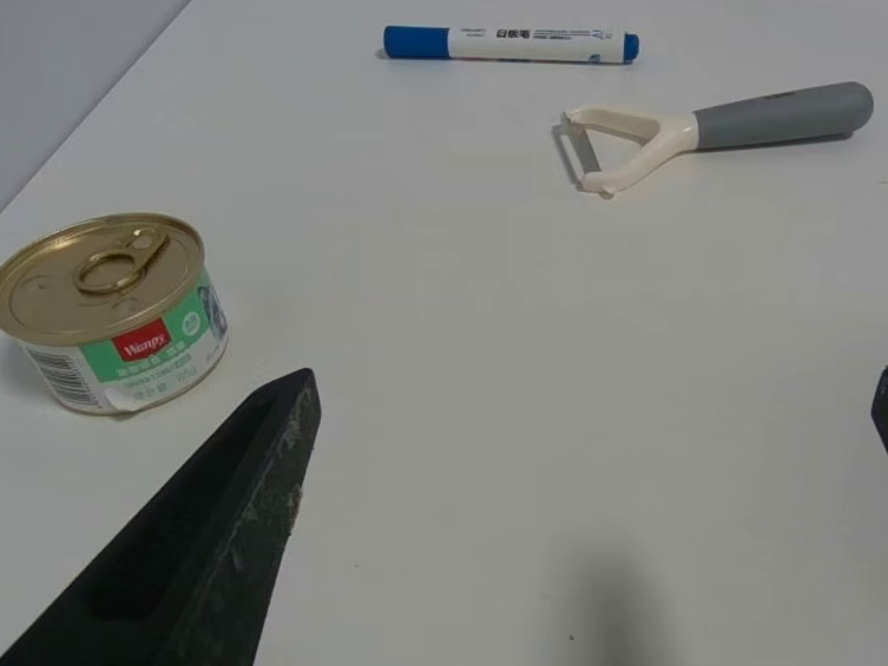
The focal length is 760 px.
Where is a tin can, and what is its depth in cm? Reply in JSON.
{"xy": [104, 310], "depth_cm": 27.6}
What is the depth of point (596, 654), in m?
0.225
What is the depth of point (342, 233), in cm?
38.1
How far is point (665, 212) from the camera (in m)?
0.380
